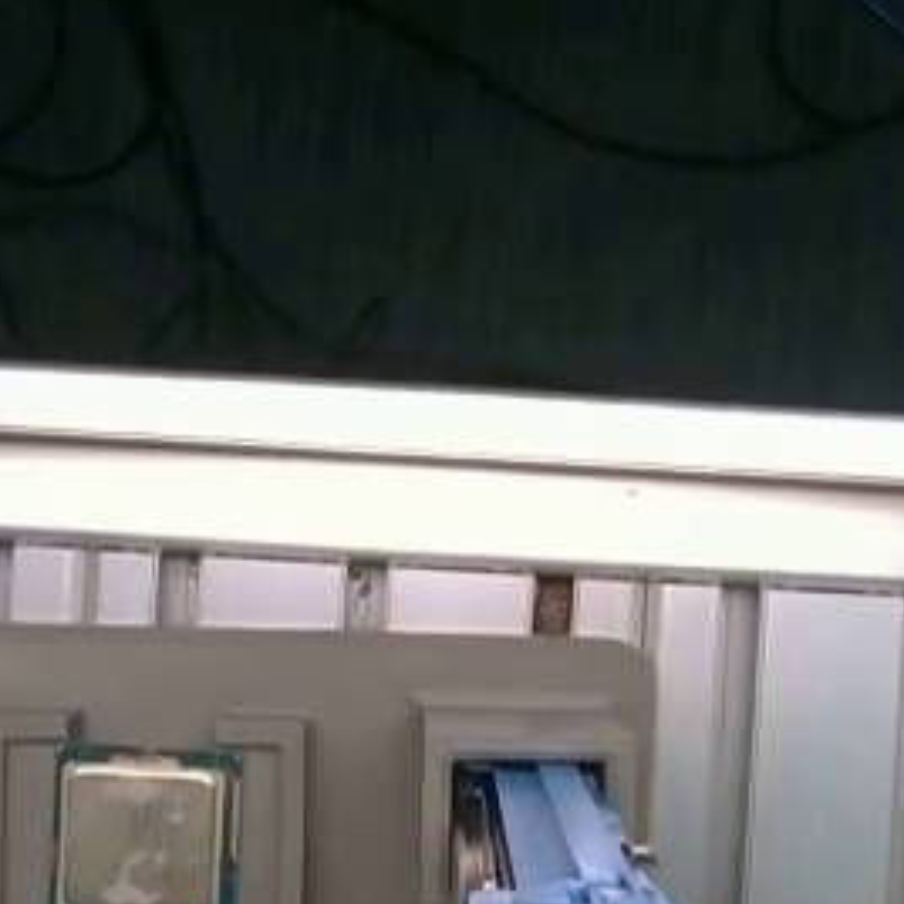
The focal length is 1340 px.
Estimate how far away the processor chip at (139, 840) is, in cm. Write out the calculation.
Real span: about 3.4 cm
Edge pixels: (58, 837), (230, 845)
Span in pixels = sqrt((230 - 58)^2 + (845 - 837)^2) = 172 px
Distance from the camera = focal length * real span / span in pixels = 1340 * 3.4 / 172 = 26.5 cm
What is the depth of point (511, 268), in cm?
108.7
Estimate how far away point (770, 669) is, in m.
0.284
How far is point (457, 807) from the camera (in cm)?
23.9
